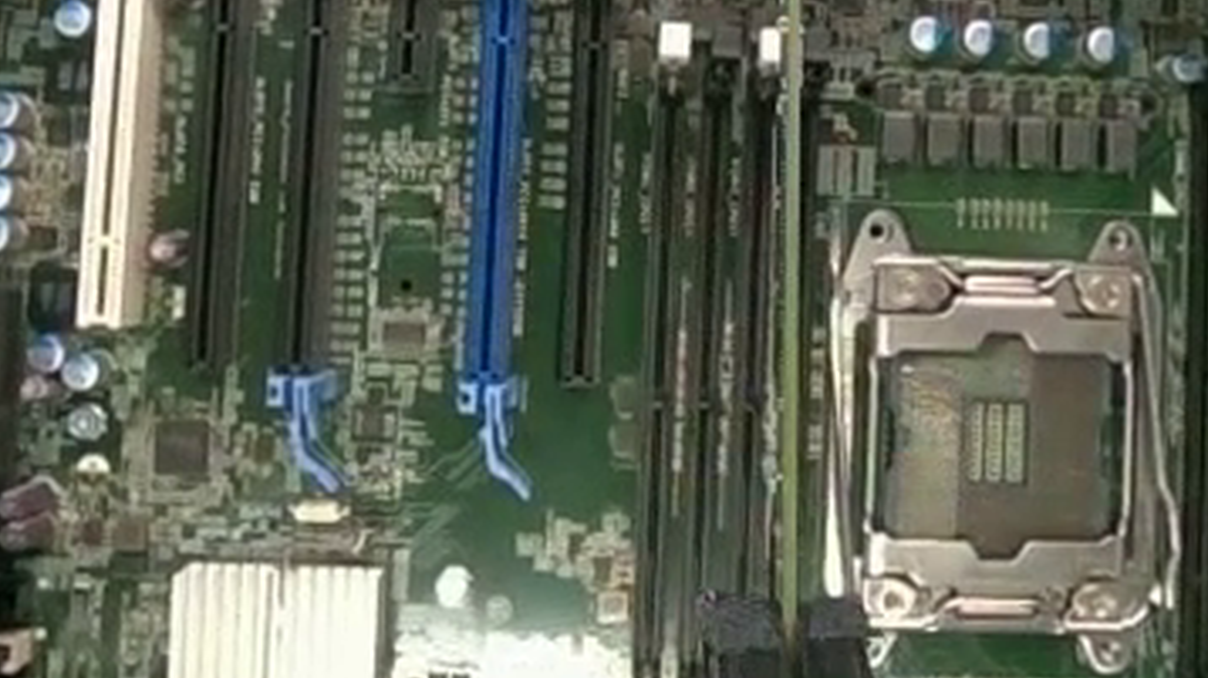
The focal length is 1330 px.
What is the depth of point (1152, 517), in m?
0.30
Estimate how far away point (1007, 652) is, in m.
0.30
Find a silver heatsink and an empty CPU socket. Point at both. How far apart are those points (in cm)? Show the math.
Silver heatsink: pixel (278, 659), depth ~ 28.5 cm
Empty CPU socket: pixel (993, 430), depth ~ 30.1 cm
Offset in the image plane ~ 16.4 cm
Depth offset = 30.1 - 28.5 = 1.6 cm
Distance = sqrt(offset in the image plane**2 + depth offset**2) = sqrt(16.4**2 + 1.6**2) = 16.5 cm
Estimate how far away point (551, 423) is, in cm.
29.8
